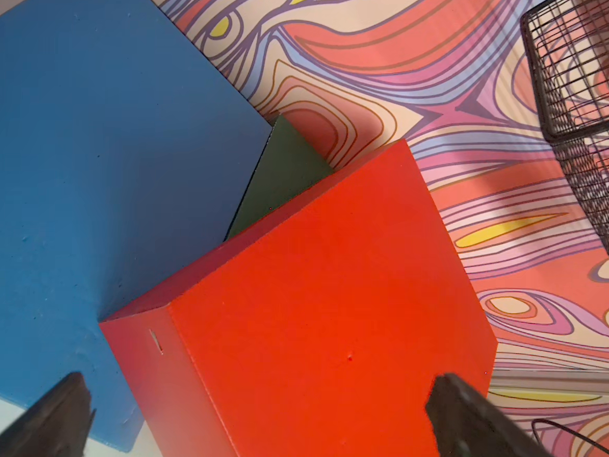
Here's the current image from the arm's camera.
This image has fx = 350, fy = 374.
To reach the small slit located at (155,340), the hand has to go left.
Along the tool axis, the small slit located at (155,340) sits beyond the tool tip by 7.4 cm.
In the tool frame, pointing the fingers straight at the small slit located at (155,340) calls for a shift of 5.5 cm left and 6.4 cm down.
